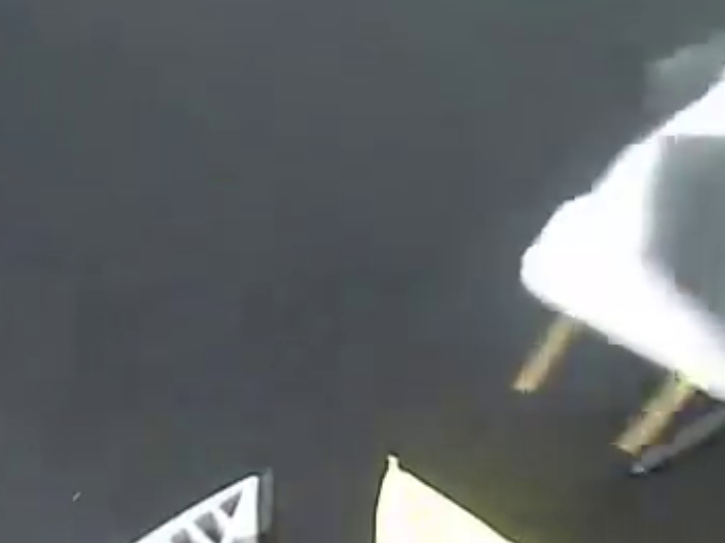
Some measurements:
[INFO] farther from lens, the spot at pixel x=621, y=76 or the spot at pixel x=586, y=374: the spot at pixel x=621, y=76
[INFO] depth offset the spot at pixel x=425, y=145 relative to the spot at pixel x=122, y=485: 11.8 centimetres
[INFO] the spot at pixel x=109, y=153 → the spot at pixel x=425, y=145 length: 13.2 centimetres
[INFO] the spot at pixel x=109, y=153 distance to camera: 39.8 centimetres
